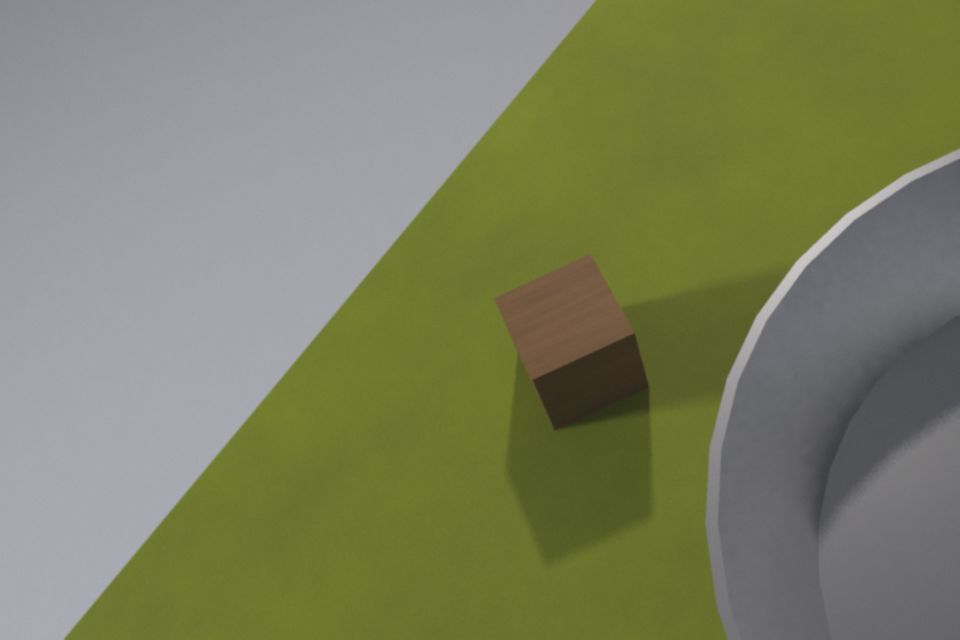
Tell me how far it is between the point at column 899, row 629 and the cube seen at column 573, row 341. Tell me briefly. Around 118 millimeters.
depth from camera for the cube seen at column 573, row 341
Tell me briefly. Somewhere near 334 millimeters.
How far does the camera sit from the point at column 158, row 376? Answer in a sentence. The depth is 1357 millimeters.
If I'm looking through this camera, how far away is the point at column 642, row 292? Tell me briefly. Close to 377 millimeters.
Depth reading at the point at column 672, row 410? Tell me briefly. Looks like 351 millimeters.
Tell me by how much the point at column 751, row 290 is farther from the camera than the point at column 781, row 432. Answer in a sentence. It's 57 millimeters deeper.
